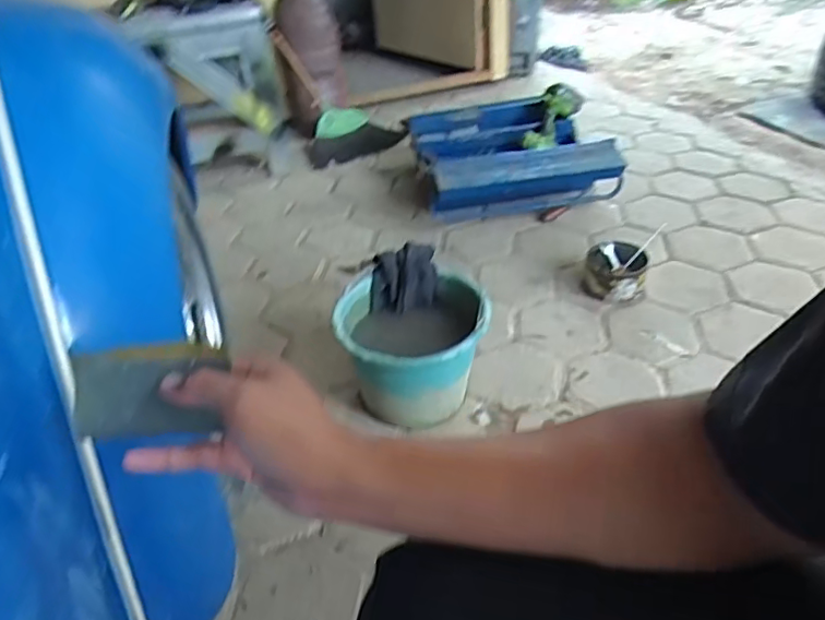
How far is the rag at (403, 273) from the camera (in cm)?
126.5
